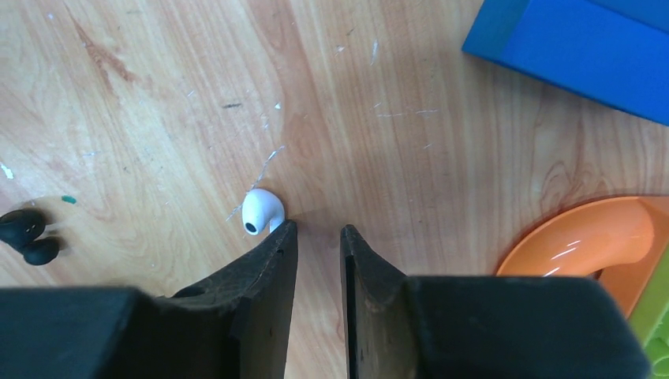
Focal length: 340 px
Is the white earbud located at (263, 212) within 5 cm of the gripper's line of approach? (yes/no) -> Yes.
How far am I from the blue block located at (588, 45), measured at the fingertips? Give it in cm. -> 11.0 cm.
